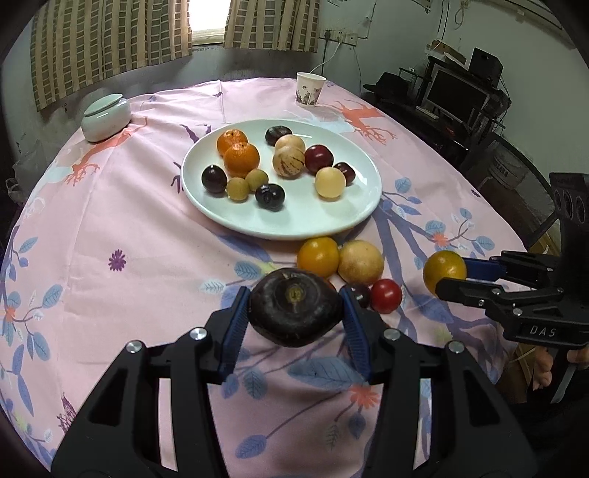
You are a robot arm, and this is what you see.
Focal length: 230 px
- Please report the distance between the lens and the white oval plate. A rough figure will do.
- 255 mm
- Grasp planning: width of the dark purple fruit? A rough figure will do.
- 44 mm
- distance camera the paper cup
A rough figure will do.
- 456 mm
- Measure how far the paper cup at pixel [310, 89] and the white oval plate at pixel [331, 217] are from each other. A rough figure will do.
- 380 mm
